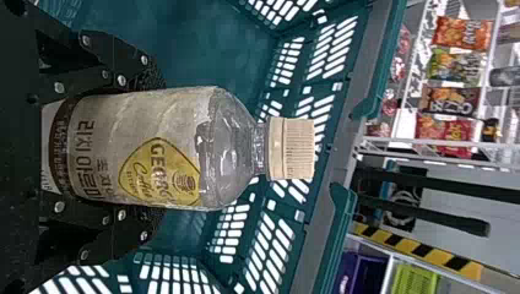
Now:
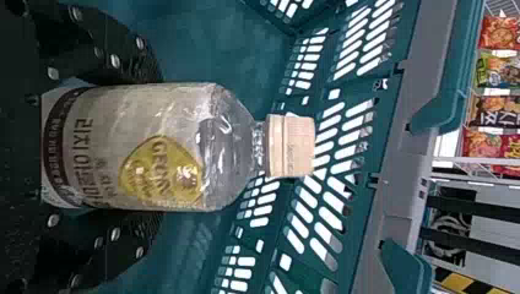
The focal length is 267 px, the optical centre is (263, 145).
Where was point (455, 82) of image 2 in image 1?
[376, 89]
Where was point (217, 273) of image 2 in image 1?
[219, 220]
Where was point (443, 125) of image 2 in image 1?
[368, 115]
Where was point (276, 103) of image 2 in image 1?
[263, 93]
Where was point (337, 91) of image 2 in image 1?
[309, 88]
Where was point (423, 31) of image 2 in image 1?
[363, 54]
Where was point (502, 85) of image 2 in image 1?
[449, 78]
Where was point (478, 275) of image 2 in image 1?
[424, 238]
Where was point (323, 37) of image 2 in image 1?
[300, 44]
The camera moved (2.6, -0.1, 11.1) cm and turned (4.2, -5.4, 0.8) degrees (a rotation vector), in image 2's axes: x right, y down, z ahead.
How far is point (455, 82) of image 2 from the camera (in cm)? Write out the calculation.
Same point in image 1: (376, 89)
Lens distortion: small
Without the rotation = (376, 89) rotated by (-4.2, 5.4, -0.8) degrees = (405, 105)
Disparity in x = 405 - 455 = -50 px
Pixels from centre = 405 - 263 = 142 px
Depth = (focal length * move right - pixels from centre * move ahead) / disparity = (267 * 2.6 - 142 * 11.1) / (-50) = (694.2 - 1576.2) / (-50) = -882 / (-50) = 17.6 cm
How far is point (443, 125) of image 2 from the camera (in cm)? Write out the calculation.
Same point in image 1: (368, 115)
Lens distortion: small
Without the rotation = (368, 115) rotated by (-4.2, 5.4, -0.8) degrees = (397, 132)
Disparity in x = 397 - 443 = -46 px
Pixels from centre = 397 - 263 = 134 px
Depth = (focal length * move right - pixels from centre * move ahead) / disparity = (267 * 2.6 - 134 * 11.1) / (-46) = (694.2 - 1487.4) / (-46) = -793.2 / (-46) = 17.2 cm
